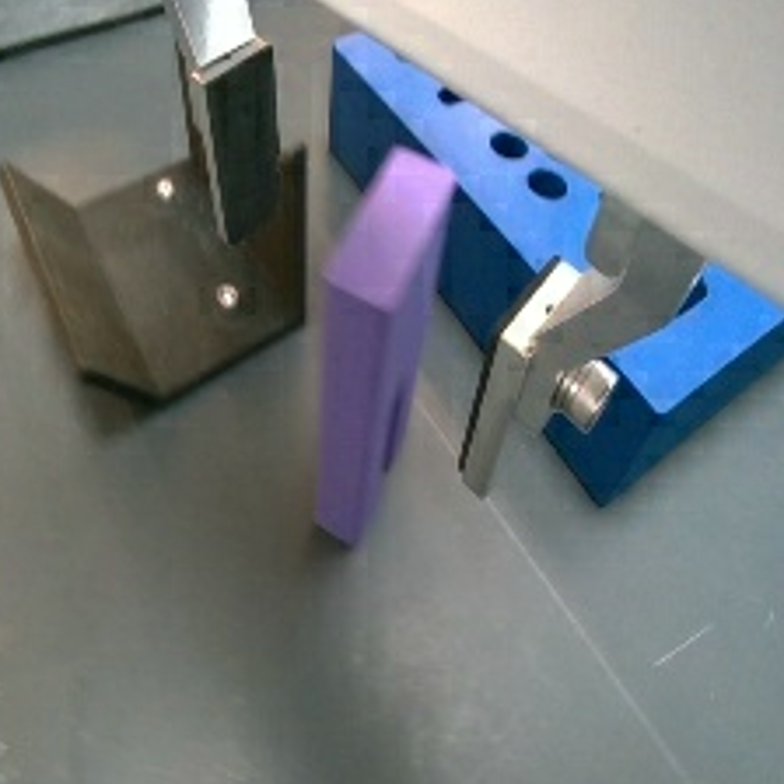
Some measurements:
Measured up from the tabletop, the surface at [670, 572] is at 0.0 cm.
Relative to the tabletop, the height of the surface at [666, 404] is 5.0 cm.
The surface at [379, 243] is 10.0 cm above the tabletop.
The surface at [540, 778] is 0.0 cm above the tabletop.
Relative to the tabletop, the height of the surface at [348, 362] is 8.0 cm.
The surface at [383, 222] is 10.0 cm above the tabletop.
